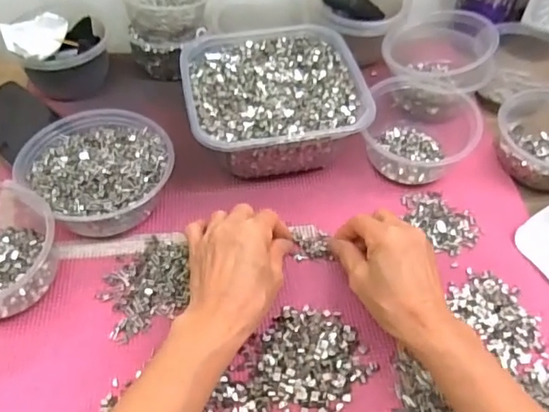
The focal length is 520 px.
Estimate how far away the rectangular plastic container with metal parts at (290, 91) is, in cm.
55.1
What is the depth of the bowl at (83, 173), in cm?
49.6
